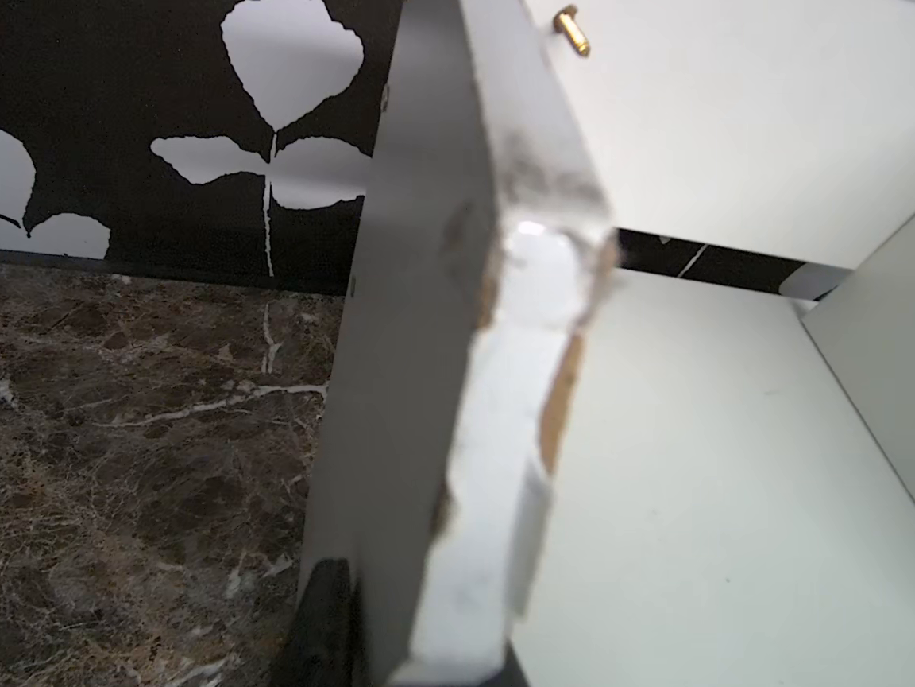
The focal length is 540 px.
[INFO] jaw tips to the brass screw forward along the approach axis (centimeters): 9.3
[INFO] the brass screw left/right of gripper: right
